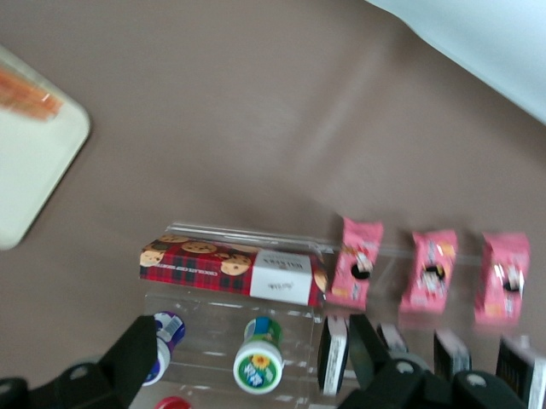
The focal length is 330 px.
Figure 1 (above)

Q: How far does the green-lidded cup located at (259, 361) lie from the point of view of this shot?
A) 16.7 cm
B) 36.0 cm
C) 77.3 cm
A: B
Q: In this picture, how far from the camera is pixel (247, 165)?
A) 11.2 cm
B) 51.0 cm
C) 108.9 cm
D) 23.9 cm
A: B
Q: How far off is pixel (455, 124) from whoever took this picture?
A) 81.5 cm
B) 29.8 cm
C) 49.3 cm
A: C
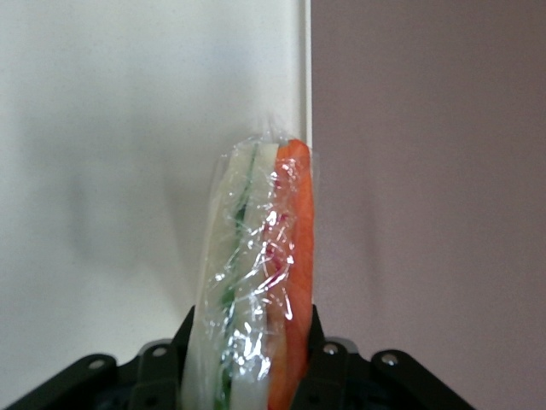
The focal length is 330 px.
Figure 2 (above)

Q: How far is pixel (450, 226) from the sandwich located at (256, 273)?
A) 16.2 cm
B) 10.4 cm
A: A
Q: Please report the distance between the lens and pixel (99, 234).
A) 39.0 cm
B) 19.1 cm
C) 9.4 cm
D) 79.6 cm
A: B
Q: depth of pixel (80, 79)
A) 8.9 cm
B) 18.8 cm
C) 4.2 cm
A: B
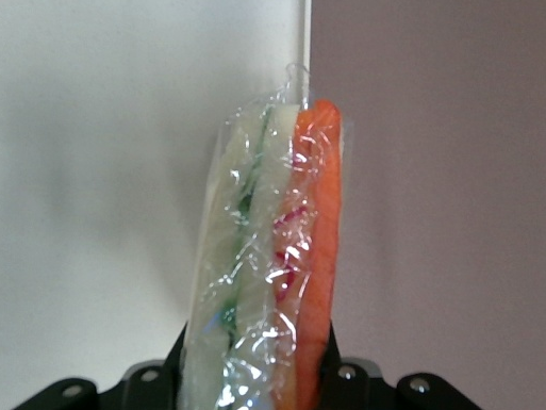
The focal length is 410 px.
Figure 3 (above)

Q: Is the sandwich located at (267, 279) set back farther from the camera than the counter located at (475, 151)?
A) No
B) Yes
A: A
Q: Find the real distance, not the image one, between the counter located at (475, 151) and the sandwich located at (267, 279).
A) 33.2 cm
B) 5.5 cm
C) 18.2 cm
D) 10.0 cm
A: C
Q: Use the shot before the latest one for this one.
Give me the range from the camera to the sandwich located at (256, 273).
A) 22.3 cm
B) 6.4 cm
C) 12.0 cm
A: C
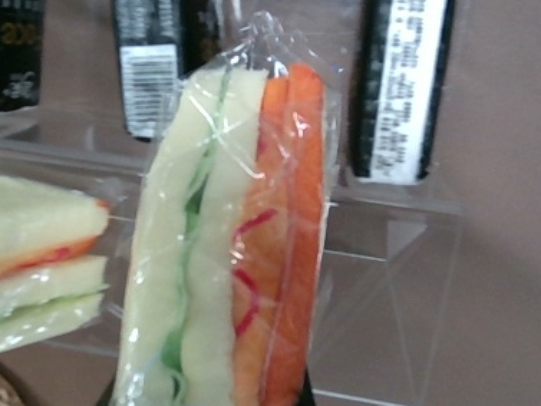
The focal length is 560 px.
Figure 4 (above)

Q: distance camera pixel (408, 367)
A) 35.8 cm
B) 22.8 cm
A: A
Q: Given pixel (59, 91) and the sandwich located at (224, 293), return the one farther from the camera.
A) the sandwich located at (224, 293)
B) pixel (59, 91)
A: B
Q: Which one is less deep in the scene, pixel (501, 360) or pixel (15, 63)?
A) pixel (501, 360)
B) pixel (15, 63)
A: B
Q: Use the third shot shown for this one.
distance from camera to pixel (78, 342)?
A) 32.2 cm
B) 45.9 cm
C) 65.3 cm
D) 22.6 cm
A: D
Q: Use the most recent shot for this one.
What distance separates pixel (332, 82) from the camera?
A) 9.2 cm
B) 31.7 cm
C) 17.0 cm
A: B
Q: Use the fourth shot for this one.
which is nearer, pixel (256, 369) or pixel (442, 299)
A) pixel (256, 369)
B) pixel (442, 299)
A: A
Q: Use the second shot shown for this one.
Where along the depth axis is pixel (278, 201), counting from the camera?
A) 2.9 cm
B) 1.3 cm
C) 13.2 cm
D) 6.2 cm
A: C
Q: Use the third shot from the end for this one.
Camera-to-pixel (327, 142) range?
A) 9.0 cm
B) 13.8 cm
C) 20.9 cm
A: C
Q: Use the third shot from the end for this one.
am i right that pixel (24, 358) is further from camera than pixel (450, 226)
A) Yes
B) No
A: B
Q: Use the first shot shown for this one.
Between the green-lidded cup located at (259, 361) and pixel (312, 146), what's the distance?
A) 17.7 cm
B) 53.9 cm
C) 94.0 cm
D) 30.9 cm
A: D
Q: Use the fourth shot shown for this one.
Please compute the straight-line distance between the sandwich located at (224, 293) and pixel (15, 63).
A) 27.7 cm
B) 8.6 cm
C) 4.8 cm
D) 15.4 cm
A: D
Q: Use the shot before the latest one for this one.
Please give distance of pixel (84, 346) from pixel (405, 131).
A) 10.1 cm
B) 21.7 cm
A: B
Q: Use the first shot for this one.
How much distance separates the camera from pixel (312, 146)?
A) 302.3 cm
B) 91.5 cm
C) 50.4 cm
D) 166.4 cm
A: C
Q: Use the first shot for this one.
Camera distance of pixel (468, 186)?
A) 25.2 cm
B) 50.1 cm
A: B
